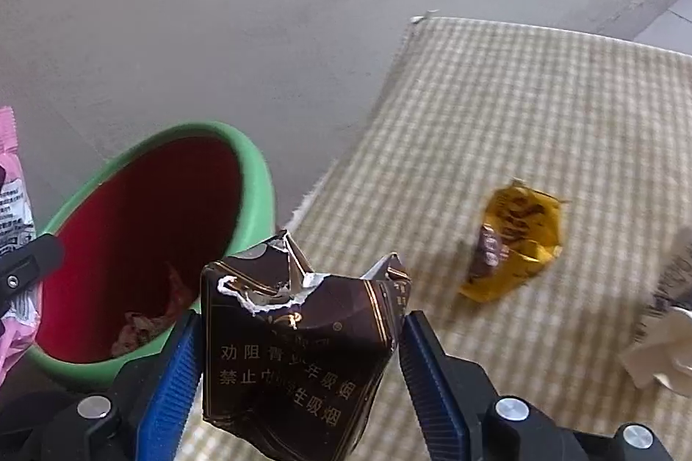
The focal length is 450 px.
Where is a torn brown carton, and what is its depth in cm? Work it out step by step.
Pixel: (300, 340)
Edges: (202, 323), (384, 370)
Apparent span = sqrt((384 - 202)**2 + (370 - 323)**2) = 188 px
Actual span ~ 4.6 cm
Distance = focal length * actual span / apparent span = 450 * 4.6 / 188 = 11.0 cm
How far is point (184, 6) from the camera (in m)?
0.46
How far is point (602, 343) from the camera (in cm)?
18.8
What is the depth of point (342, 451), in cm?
10.2
